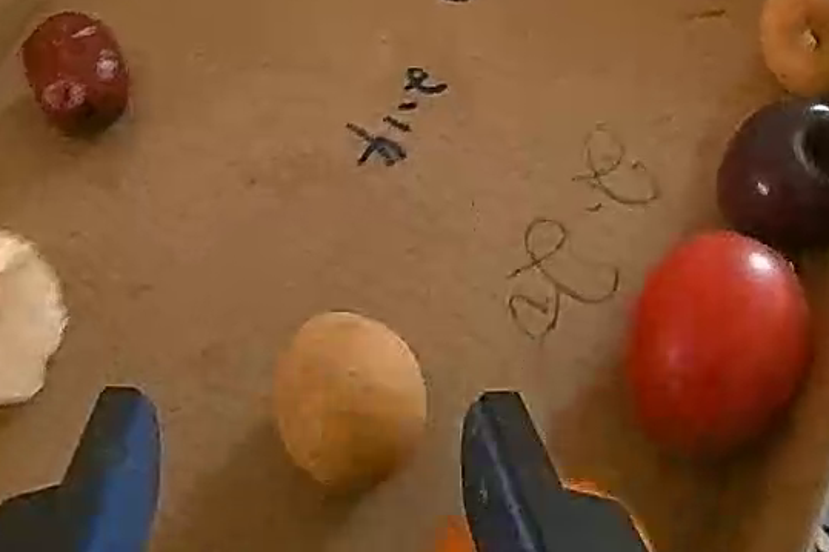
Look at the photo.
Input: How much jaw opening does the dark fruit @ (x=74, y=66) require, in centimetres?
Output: Best guess: 2.2 centimeters.
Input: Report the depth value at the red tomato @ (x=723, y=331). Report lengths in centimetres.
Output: The camera is 13.3 centimeters from the red tomato @ (x=723, y=331).
